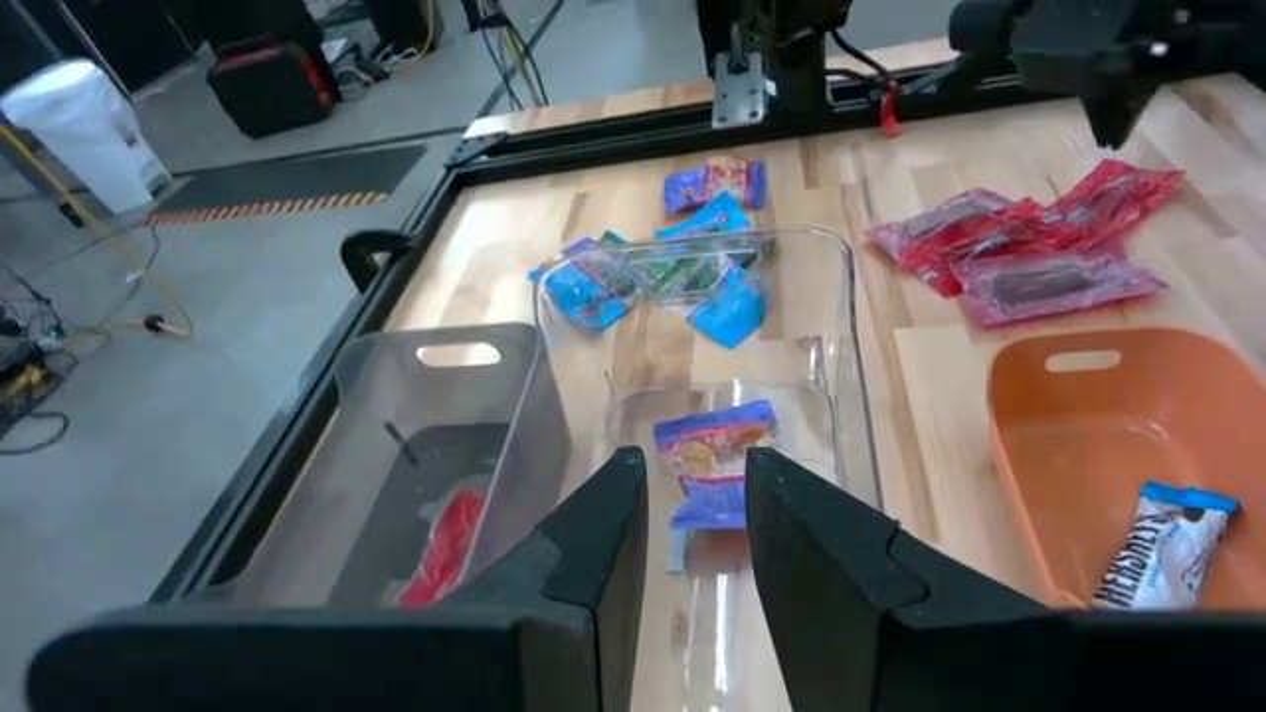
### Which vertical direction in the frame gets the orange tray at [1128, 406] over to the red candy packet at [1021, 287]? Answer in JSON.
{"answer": "up"}

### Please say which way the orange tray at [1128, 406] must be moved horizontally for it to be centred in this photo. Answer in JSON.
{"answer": "left"}

